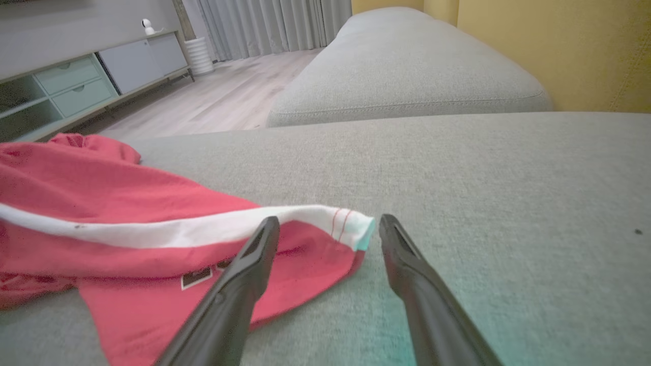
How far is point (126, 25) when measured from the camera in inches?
87.59

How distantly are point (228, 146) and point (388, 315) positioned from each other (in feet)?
0.858

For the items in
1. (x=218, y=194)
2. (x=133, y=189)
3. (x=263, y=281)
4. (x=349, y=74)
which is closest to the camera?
(x=263, y=281)

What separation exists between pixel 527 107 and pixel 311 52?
3.071 metres

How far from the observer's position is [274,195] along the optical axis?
19.6cm

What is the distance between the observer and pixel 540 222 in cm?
14.4

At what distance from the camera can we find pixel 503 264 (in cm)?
12.7

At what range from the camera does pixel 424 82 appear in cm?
46.0

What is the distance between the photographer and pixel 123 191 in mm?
204

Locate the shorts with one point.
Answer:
(126, 224)

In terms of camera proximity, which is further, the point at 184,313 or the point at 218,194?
the point at 218,194

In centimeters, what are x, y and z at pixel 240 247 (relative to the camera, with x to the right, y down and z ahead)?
(-4.6, 2.4, 13.5)

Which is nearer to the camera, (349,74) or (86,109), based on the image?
(349,74)

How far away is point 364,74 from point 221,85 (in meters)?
2.219

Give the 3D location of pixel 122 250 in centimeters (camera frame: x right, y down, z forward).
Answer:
(-12.2, 2.8, 14.8)

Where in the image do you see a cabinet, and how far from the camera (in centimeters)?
(82, 81), 162.8 centimeters

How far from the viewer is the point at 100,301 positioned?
13.2cm

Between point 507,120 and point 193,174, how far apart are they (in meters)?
0.331

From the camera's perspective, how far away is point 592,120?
246 mm
